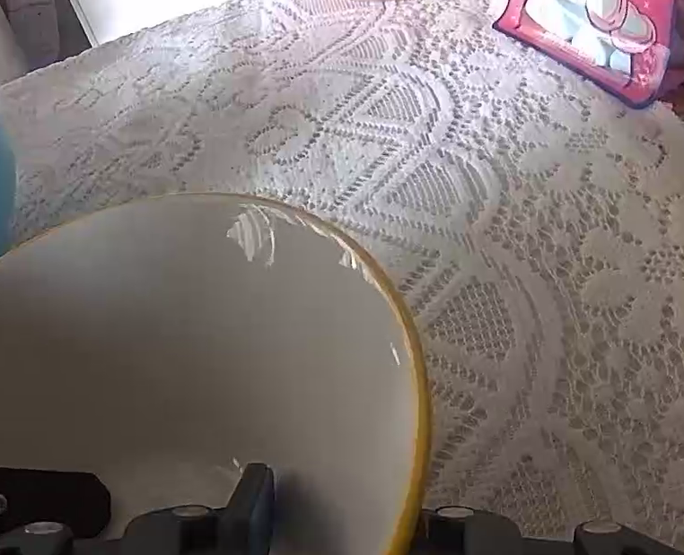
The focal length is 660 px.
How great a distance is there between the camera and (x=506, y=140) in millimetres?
272

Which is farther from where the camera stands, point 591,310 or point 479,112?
point 479,112

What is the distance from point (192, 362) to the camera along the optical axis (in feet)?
0.530

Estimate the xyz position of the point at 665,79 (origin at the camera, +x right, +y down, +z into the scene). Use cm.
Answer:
(14.0, -8.7, 25.7)

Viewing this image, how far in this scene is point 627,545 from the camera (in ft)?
0.260

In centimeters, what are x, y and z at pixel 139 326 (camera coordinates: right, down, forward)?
(-5.1, 1.2, 16.5)

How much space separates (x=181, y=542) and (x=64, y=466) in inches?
3.51

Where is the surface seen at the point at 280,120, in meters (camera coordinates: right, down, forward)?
(-0.030, -0.079, 0.329)

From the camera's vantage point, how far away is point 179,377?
0.163 metres

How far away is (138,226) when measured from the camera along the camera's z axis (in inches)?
6.41

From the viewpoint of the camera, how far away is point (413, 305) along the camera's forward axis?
0.720ft

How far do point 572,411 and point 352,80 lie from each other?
0.734 feet

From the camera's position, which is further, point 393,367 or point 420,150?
point 420,150

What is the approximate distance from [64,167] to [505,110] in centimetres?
24.5

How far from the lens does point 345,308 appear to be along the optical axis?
0.130 m

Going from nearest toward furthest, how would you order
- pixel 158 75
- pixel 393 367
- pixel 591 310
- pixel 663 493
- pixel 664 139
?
pixel 393 367 < pixel 663 493 < pixel 591 310 < pixel 664 139 < pixel 158 75

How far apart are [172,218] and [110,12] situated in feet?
5.502

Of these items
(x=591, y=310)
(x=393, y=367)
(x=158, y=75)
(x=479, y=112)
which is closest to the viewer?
(x=393, y=367)

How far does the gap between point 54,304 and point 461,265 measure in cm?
13.2

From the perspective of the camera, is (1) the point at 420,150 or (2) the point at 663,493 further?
(1) the point at 420,150

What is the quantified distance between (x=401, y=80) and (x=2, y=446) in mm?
255

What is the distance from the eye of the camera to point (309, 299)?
5.46 inches

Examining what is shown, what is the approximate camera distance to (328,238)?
5.33 inches
